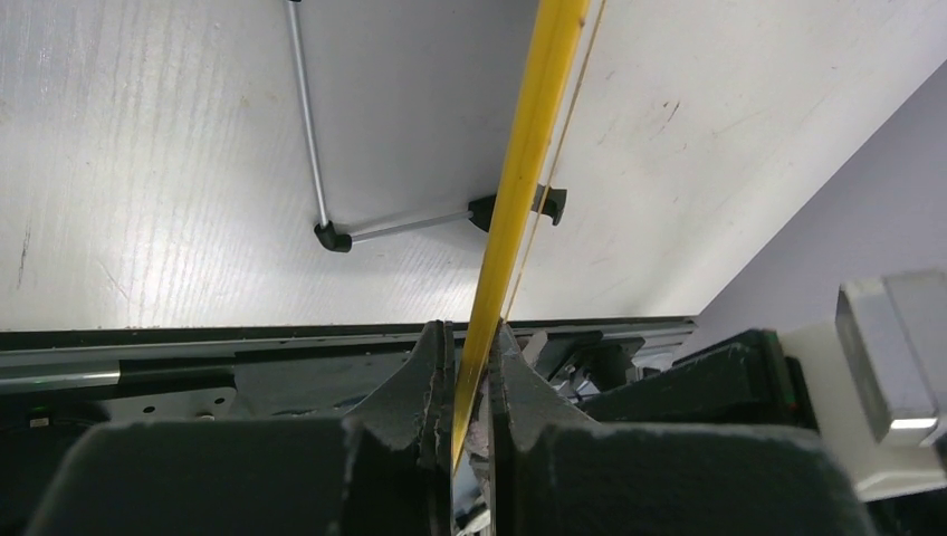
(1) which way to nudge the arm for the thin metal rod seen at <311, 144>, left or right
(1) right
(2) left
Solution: 2
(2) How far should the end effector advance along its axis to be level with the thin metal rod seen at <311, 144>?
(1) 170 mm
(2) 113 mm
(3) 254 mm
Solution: 2
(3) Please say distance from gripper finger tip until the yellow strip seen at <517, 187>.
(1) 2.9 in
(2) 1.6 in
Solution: 1
